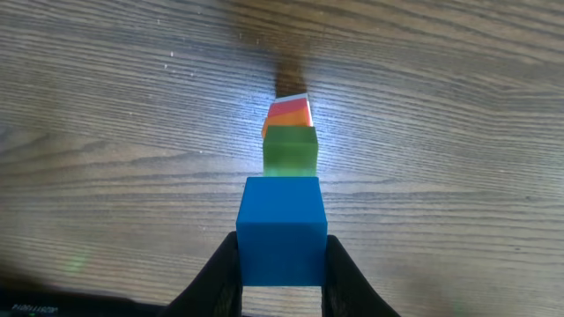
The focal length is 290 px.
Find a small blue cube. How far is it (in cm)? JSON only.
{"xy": [280, 219], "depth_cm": 8.1}
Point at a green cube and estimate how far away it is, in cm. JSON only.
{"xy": [291, 146], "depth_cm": 12.2}
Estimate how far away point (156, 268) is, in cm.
30.7
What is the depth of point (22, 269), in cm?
31.4
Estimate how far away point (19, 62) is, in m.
0.220
